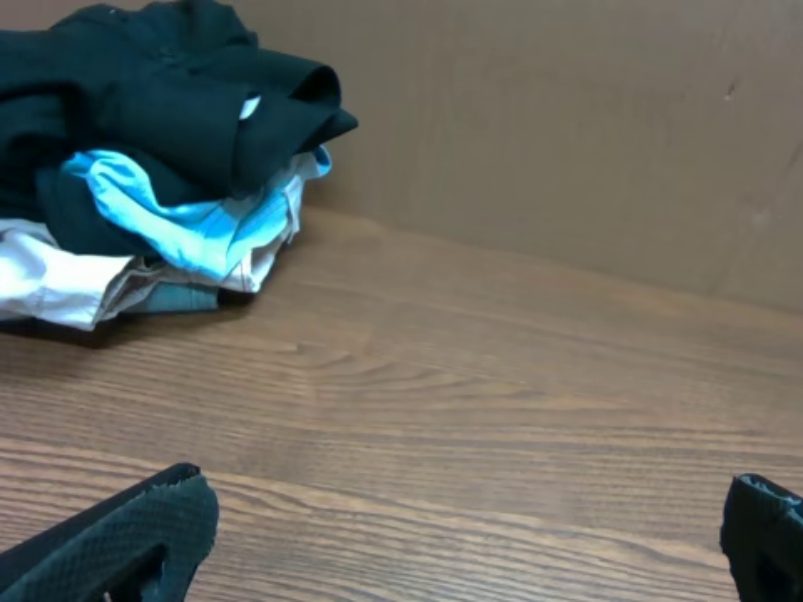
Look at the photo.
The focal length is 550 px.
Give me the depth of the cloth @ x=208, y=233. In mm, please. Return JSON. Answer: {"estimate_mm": 347}
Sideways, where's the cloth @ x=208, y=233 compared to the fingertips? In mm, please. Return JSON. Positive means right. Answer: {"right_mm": -167}
